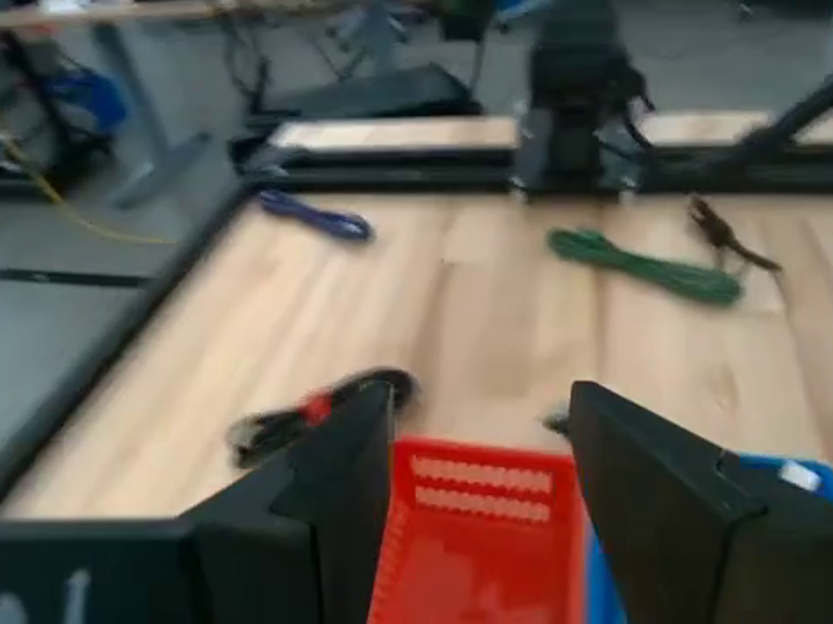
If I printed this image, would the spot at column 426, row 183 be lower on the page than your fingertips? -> No.
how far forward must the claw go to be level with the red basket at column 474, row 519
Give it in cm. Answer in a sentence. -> The approach-axis offset between the TCP and the red basket at column 474, row 519 is 17.8 cm.
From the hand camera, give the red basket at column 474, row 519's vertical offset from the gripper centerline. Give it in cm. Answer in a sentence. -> Seen from the wrist camera, the red basket at column 474, row 519 sits off the gripper axis vertically, at 17.4 cm down.
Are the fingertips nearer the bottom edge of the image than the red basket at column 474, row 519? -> No.
